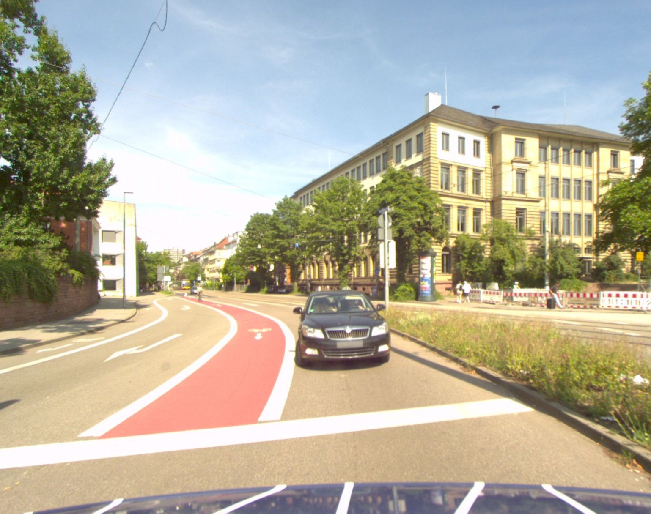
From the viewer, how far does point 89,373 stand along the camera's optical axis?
8197 mm

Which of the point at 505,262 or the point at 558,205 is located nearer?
the point at 505,262

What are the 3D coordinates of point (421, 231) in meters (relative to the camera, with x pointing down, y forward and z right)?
(-2.30, 35.59, 9.09)

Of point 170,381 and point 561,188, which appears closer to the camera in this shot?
point 170,381

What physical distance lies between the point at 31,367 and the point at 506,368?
34.0ft

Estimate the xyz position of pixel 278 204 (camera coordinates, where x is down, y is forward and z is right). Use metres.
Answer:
(-8.27, 64.18, -7.43)

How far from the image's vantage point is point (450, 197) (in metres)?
42.4

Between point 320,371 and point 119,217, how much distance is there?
194ft

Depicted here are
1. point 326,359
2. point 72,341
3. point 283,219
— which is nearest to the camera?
point 326,359

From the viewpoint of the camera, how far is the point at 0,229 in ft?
69.3

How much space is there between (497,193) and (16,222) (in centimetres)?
4318

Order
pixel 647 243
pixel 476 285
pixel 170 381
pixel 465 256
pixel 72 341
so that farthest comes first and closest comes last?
pixel 465 256
pixel 476 285
pixel 647 243
pixel 72 341
pixel 170 381

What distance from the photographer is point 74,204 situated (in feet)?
74.4

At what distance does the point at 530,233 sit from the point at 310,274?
1456 inches

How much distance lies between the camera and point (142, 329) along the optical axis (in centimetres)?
1696

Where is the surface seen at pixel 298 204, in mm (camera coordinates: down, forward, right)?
(-8245, 63581, -4198)

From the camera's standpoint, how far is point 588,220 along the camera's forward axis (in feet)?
155

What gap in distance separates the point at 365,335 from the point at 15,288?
50.4ft

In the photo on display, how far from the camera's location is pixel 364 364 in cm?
786

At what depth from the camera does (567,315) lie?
1875cm

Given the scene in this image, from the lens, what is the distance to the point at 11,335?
14486 millimetres

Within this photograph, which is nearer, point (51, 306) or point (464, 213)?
point (51, 306)

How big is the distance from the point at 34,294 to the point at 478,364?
1788 cm
